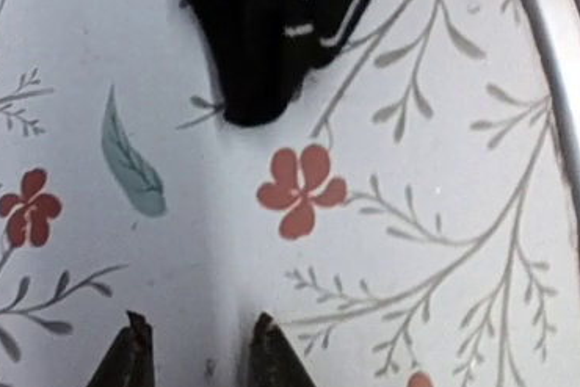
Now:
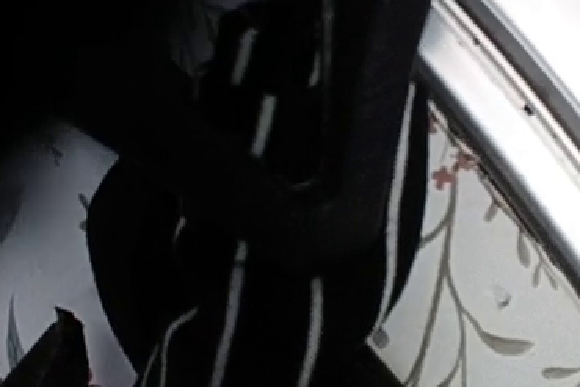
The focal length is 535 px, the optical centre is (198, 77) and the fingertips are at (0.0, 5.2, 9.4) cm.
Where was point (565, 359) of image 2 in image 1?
[509, 85]
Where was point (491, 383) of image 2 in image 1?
[441, 71]
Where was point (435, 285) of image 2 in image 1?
out of view
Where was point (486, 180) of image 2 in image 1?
out of view
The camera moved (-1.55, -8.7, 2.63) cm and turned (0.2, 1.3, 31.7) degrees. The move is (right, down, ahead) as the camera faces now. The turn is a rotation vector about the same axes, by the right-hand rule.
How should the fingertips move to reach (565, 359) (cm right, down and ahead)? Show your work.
Same point in image 1: (509, 85)
Lens distortion: too large to triangulate
Estimated depth ≈ 7.7 cm
Right of the camera ≈ 7.1 cm
Down from the camera ≈ 5.5 cm
From the fingertips = (right, down, depth) - fingertips = (7.1, 5.5, 7.7) - (0.0, 5.2, 9.4) = (7.1, 0.3, -1.7) cm
Between the fingers? no
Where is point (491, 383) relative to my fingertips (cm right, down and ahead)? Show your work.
Same point in image 1: (441, 71)
Lens distortion: too large to triangulate
Estimated depth ≈ 8.2 cm
Right of the camera ≈ 5.7 cm
Down from the camera ≈ 5.9 cm
From the fingertips = (right, down, depth) - fingertips = (5.7, 5.9, 8.2) - (0.0, 5.2, 9.4) = (5.7, 0.7, -1.2) cm
Between the fingers? no
